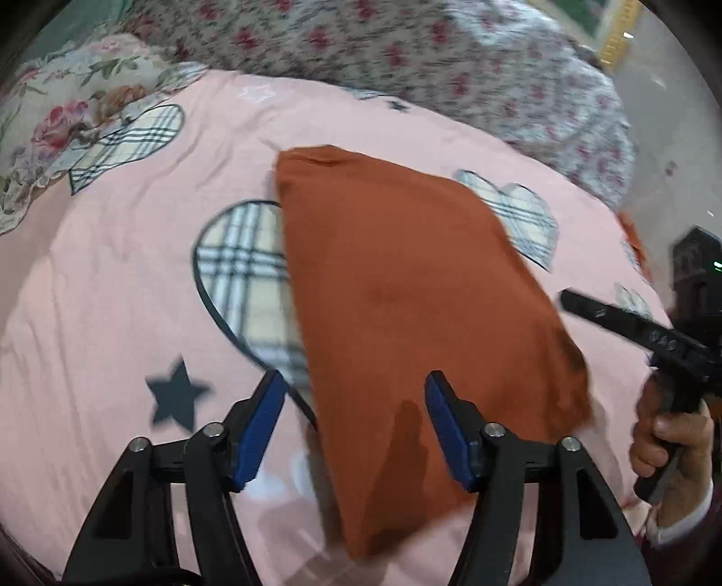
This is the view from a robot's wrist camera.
Between the dark star @ (176, 394) and the rust-orange garment @ (406, 293), the one that lies farther from the camera is the rust-orange garment.
Judging by eye, point (291, 377) is 0.185 m from the camera.
The distance between the lens and point (585, 385) is 0.202 m.
Of point (144, 336) and point (256, 430), the one farther from the camera is point (144, 336).
Along the camera's viewing axis, point (507, 363) is 0.199 m out.
